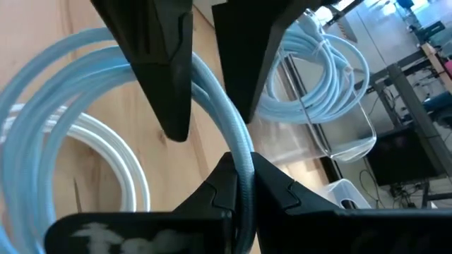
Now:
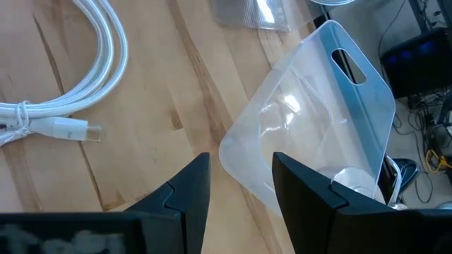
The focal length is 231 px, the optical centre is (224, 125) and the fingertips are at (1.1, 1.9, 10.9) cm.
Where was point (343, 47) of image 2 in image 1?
[351, 198]
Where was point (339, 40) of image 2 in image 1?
[349, 193]
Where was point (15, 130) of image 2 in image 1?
out of view
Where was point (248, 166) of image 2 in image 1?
out of view
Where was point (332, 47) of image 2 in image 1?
[342, 196]
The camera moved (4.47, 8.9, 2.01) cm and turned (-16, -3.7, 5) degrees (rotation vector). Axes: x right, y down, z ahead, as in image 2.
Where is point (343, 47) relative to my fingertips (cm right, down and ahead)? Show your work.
In image 1: (351, 198)
Lens distortion: small
Corrected for the turn = (351, 198) rotated by (16, 3.7, -5) degrees = (369, 121)
Shift in y = 121 - 47 = 74 px
Pixels from centre = 121 - 125 = -4 px
Depth = (focal length * move down - pixels from centre * move ahead) / shift = (231 * 8.9 - (-4) * 2.01) / 74 = (2055.9 - (-8.04)) / 74 = 2063.94 / 74 = 27.9 cm
Right of the camera: about 14.5 cm
Down from the camera: about -9.6 cm
Offset = (right, down, depth) - fingertips = (14.5, -9.6, 27.9) - (1.1, 1.9, 10.9) = (13.4, -11.5, 17.0) cm
Between the fingers? no
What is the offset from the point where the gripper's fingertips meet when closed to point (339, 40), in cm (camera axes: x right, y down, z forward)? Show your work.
In image 1: (349, 193)
Lens distortion: small
Corrected for the turn = (349, 193) rotated by (16, 3.7, -5) degrees = (367, 116)
Shift in y = 116 - 40 = 76 px
Pixels from centre = 116 - 125 = -9 px
Depth = (focal length * move down - pixels from centre * move ahead) / shift = (231 * 8.9 - (-9) * 2.01) / 76 = (2055.9 - (-18.09)) / 76 = 2073.99 / 76 = 27.3 cm
Right of the camera: about 13.7 cm
Down from the camera: about -10.2 cm
Offset = (right, down, depth) - fingertips = (13.7, -10.2, 27.3) - (1.1, 1.9, 10.9) = (12.6, -12.1, 16.4) cm
Between the fingers? no
